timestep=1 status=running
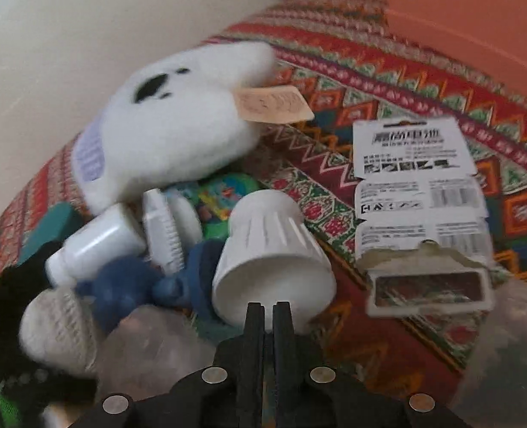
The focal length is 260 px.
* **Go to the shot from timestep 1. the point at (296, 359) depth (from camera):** 7.4 centimeters
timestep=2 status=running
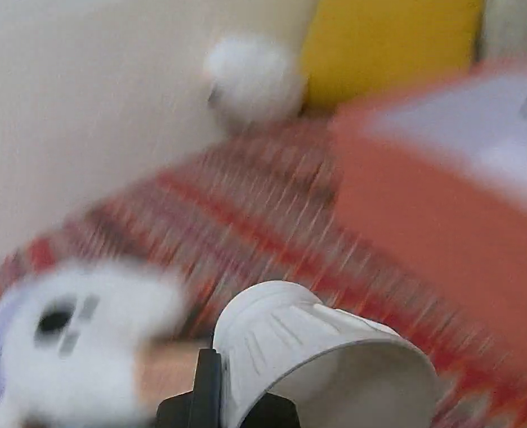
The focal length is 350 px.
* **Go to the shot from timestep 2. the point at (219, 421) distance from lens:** 7.8 centimeters
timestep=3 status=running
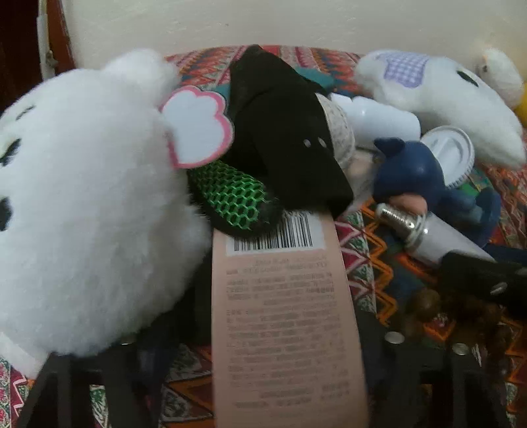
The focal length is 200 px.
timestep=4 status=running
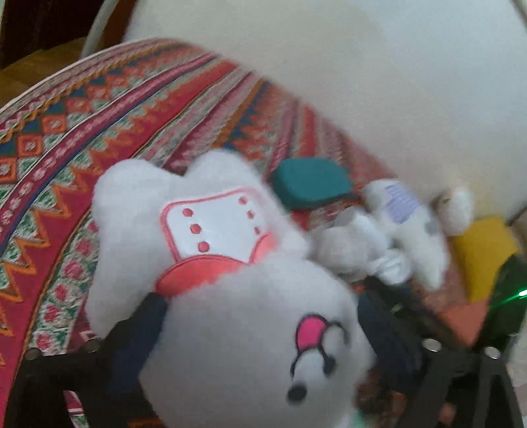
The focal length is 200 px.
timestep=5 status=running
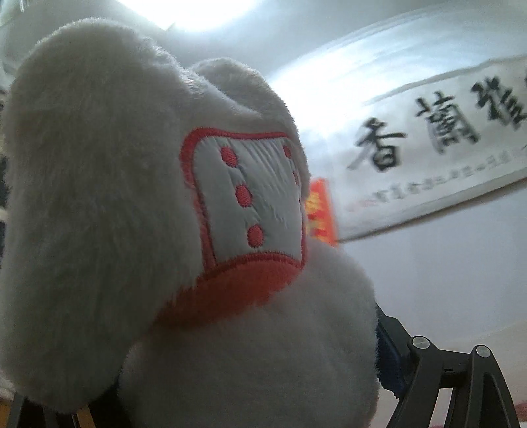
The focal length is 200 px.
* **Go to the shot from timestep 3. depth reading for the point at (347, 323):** 7.6 centimeters
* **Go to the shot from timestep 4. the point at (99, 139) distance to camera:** 17.4 centimeters
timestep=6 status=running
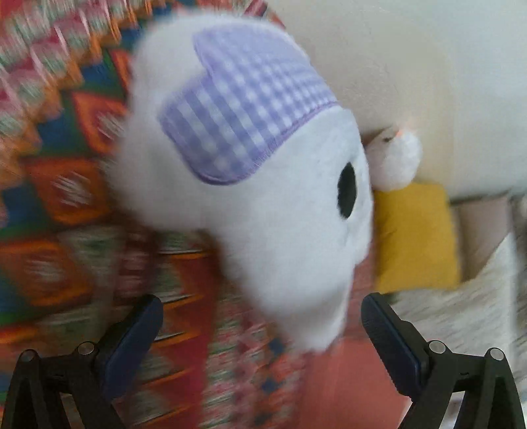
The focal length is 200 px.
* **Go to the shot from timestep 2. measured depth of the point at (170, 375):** 16.8 centimeters
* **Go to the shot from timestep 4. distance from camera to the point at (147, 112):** 23.8 centimeters
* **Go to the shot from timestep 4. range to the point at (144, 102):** 24.5 centimeters
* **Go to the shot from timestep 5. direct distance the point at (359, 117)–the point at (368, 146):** 27.7 centimeters
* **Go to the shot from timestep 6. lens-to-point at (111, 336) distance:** 5.4 centimeters
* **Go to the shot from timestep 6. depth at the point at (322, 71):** 36.3 centimeters
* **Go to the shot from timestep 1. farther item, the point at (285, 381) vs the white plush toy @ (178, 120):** The white plush toy @ (178, 120)
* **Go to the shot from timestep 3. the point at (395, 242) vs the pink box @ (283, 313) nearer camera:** The pink box @ (283, 313)
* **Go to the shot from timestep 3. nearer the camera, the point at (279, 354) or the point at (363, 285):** The point at (279, 354)
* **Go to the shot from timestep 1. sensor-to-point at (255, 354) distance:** 7.7 centimeters
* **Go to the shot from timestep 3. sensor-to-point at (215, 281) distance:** 8.5 centimeters
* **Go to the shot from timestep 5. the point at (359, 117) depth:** 115.1 centimeters
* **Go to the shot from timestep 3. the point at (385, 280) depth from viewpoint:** 9.4 centimeters
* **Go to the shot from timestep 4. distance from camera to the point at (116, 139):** 18.8 centimeters
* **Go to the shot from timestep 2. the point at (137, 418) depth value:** 15.4 centimeters
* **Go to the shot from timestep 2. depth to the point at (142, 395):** 15.9 centimeters
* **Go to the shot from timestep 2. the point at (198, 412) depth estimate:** 7.7 centimeters
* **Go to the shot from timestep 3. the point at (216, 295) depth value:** 8.3 centimeters
